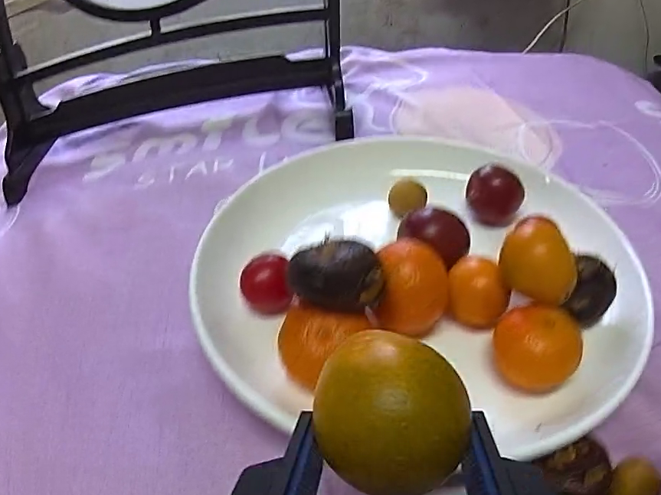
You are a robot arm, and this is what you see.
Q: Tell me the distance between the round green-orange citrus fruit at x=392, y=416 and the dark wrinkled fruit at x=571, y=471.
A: 12.1 centimetres
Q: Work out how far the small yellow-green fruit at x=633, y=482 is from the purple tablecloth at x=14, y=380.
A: 33.4 centimetres
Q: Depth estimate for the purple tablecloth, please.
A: 21.4 centimetres
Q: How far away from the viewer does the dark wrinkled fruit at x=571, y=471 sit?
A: 18.0 centimetres
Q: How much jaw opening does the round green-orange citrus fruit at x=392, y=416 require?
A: 3.8 centimetres
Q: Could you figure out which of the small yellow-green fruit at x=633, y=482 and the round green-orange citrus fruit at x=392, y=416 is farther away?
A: the small yellow-green fruit
